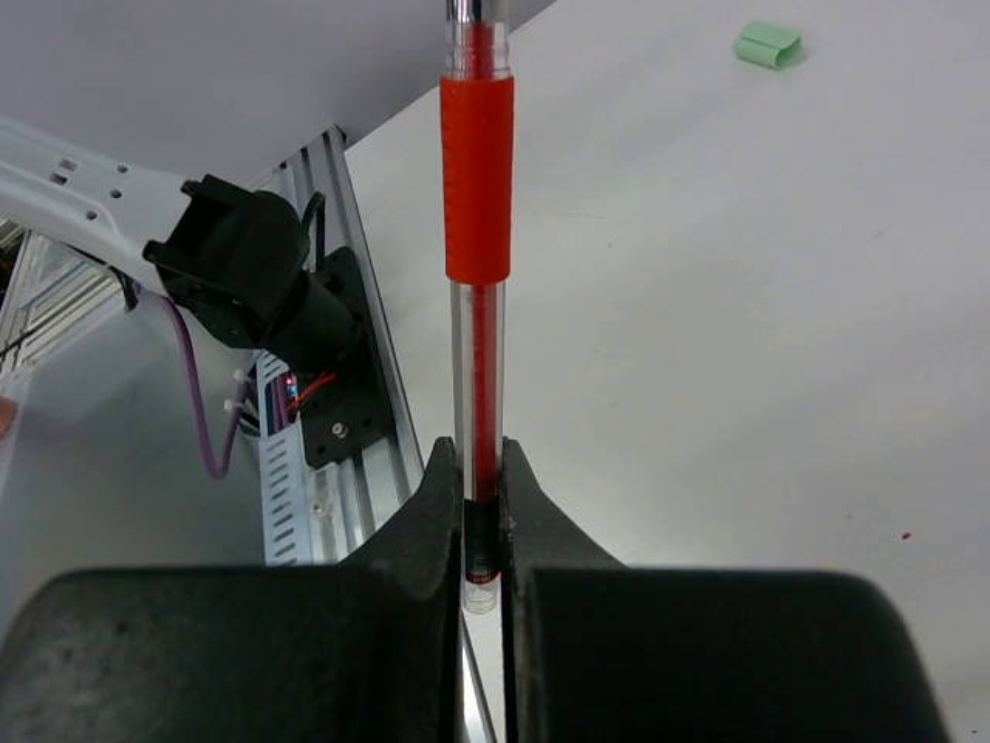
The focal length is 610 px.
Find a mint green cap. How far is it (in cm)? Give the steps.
Position in the image: (769, 44)
Edge pixels: (738, 35), (795, 53)
Apparent size = sqrt((795 - 738)^2 + (53 - 35)^2) = 60 px
Actual size: about 4.0 cm
Depth = focal length * actual size / apparent size = 610 * 4.0 / 60 = 40.7 cm
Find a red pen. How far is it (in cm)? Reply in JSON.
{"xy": [475, 279], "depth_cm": 9.3}
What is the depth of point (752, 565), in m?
0.27
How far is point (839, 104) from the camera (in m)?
0.37
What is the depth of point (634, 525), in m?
0.31
